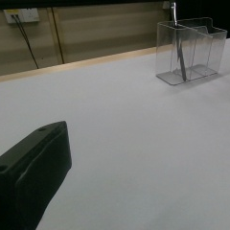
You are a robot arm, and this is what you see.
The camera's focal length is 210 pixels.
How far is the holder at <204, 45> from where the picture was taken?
The distance between the lens and the holder at <204, 45> is 14.6 inches.
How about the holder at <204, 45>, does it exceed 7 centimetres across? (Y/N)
Y
